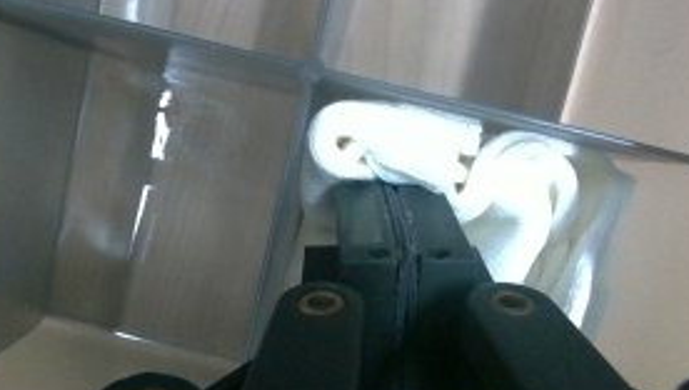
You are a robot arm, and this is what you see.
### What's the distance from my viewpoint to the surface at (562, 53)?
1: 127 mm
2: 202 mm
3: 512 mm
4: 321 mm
1

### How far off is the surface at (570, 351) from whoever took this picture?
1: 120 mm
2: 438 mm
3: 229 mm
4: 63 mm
4

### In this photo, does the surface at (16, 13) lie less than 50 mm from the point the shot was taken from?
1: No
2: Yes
1

